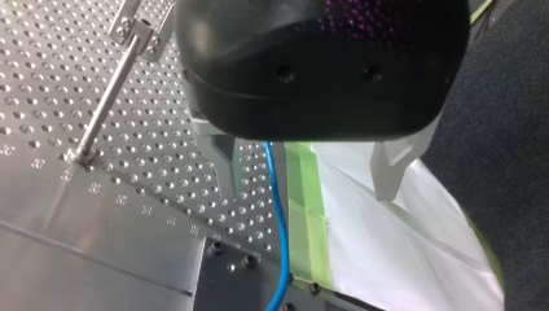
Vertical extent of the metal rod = 10 cm
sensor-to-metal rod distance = 27 cm
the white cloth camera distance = 54 cm
